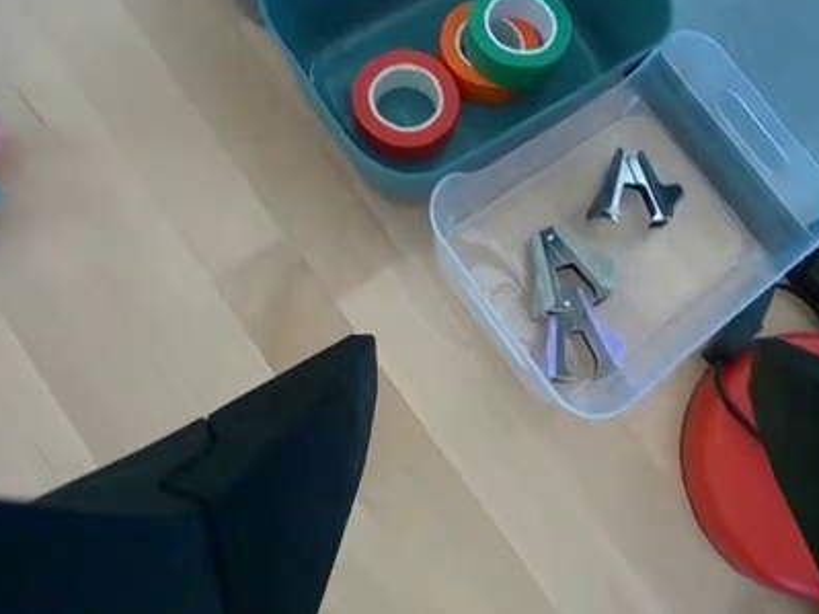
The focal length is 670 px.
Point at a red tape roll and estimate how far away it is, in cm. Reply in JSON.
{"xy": [403, 68], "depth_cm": 39.3}
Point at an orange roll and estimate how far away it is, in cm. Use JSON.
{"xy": [481, 91], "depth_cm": 40.8}
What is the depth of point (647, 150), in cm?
43.4
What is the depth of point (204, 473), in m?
0.062
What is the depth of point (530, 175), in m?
0.411
